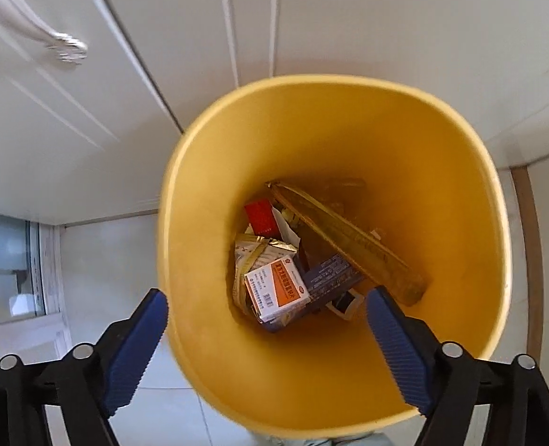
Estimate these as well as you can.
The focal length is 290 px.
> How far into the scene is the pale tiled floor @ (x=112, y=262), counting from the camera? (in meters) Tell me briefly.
Maybe 0.603 metres.
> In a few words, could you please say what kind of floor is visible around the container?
A pale tiled floor
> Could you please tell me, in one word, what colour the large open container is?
Yellow
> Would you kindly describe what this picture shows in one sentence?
A gripper with two dark fingers reaches over an open bin holding a few small boxes, wrappers and a long brownish item.
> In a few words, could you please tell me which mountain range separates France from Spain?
The Pyrenees
